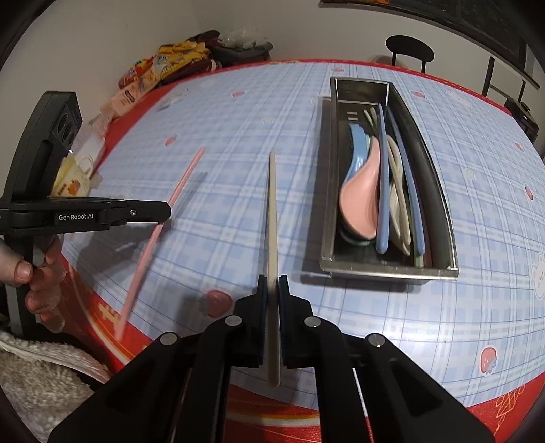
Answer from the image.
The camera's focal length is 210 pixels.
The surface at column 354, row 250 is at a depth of 15.5 centimetres.
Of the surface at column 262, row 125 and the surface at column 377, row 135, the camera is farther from the surface at column 262, row 125.
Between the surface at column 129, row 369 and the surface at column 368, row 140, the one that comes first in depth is the surface at column 129, row 369.
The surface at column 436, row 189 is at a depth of 12.6 centimetres.
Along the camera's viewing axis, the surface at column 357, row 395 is 4.0 centimetres out.
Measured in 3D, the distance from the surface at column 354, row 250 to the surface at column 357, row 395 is 12.5 centimetres.
